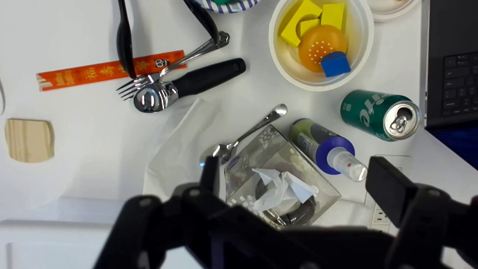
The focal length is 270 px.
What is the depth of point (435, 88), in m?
0.48
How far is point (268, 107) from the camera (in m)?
0.47
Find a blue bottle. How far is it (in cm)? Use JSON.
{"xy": [325, 147], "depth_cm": 35.0}
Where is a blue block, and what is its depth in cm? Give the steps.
Position in the image: (335, 64)
Edges: (331, 53), (338, 75)
Apparent span = √((338 − 331)² + (75 − 53)²) = 23 px
True span ≈ 3.5 cm
Depth = focal length × true span / apparent span = 270 × 3.5 / 23 = 41.1 cm
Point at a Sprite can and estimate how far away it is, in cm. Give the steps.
Position in the image: (373, 113)
Edges: (340, 110), (420, 121)
Apparent span = √((420 − 340)² + (121 − 110)²) = 81 px
True span ≈ 12.0 cm
Depth = focal length × true span / apparent span = 270 × 12.0 / 81 = 40.0 cm
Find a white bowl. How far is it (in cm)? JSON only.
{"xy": [289, 65], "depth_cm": 43.8}
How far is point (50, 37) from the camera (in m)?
0.41
